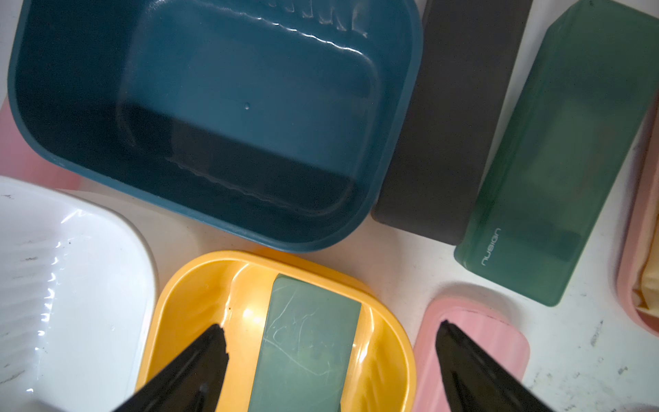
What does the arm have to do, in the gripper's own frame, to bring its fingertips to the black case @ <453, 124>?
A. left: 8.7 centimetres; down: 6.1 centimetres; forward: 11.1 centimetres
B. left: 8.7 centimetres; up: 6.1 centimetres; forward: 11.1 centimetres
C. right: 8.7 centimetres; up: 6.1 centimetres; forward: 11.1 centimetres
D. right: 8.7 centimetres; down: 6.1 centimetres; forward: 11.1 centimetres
C
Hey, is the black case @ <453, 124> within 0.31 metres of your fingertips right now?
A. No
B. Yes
B
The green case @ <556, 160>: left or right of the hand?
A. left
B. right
B
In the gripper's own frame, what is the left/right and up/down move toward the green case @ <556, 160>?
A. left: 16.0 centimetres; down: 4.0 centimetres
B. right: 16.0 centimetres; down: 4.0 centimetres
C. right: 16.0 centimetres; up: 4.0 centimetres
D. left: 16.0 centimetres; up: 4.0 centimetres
C
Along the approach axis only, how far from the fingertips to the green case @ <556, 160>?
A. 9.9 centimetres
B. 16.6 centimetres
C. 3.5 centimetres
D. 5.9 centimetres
A
